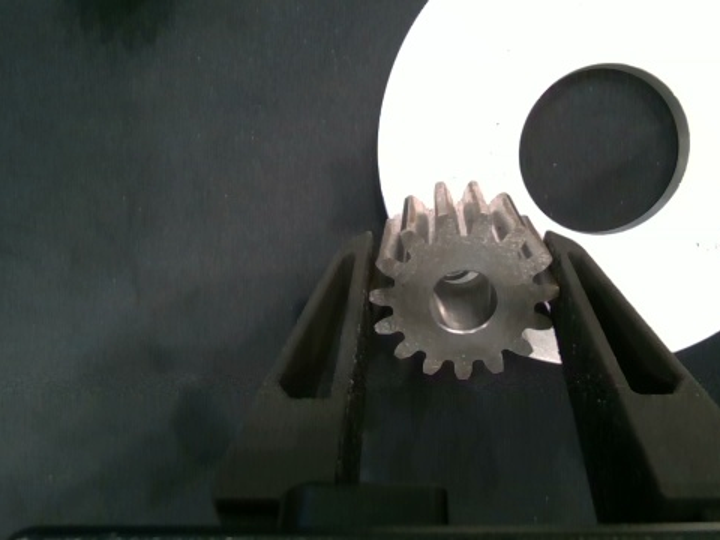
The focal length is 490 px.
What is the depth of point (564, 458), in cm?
17.4
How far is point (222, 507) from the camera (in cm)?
6.4
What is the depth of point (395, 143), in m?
0.151
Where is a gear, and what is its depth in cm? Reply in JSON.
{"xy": [462, 252], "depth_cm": 10.3}
